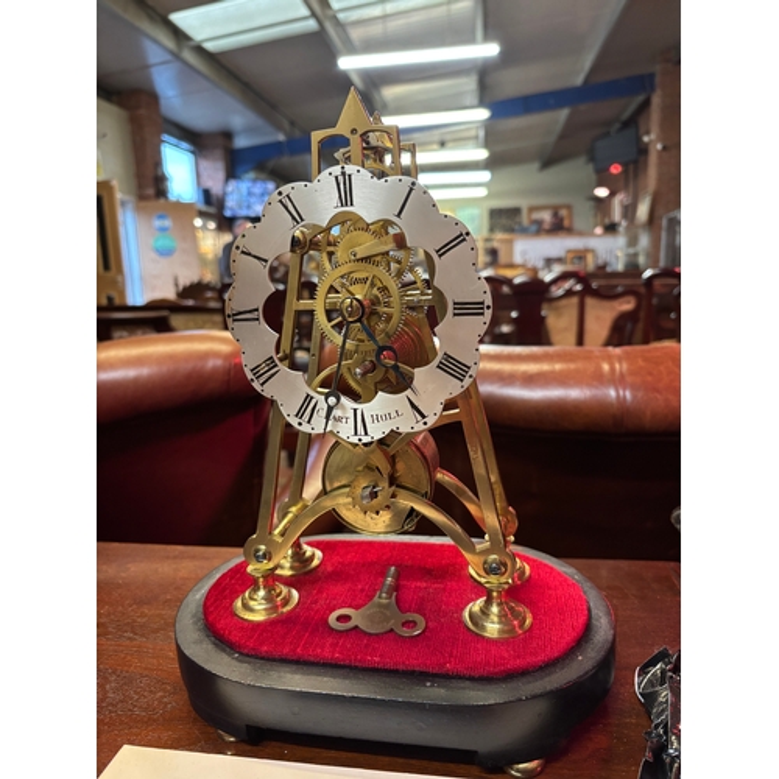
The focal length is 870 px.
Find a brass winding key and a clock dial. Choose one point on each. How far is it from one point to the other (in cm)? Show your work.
Brass winding key: pixel (379, 613), depth ≈ 43.3 cm
Clock dial: pixel (360, 303), depth ≈ 40.3 cm
Difference across the image ≈ 15.1 cm
Depth difference = 43.3 − 40.3 = 3.0 cm
Straight-line distance = √(difference across the image² + depth difference²) = √(15.1² + 3.0²) = 15.4 cm
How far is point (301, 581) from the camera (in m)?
0.473
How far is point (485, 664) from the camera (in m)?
0.396
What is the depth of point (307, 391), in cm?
42.2
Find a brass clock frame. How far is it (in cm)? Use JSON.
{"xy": [371, 449], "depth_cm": 43.0}
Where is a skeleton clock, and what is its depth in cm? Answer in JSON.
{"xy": [377, 404], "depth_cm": 41.5}
